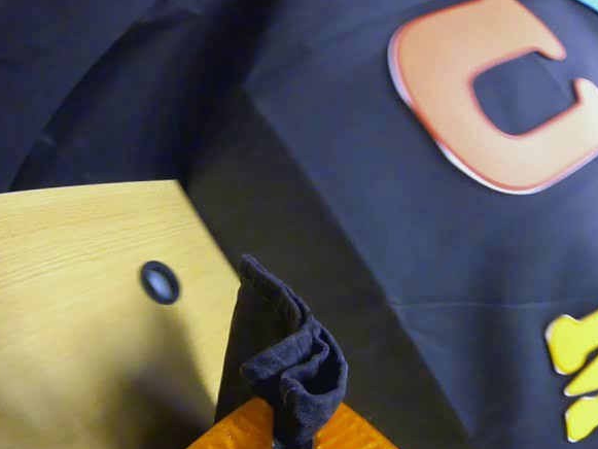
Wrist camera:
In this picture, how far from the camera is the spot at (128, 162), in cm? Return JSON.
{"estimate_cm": 49.6}
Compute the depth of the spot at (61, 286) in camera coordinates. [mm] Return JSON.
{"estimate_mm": 225}
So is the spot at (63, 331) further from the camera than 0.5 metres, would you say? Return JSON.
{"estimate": false}
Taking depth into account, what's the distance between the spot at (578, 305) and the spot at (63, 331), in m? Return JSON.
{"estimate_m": 0.585}
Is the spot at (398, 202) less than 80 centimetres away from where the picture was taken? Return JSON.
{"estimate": true}
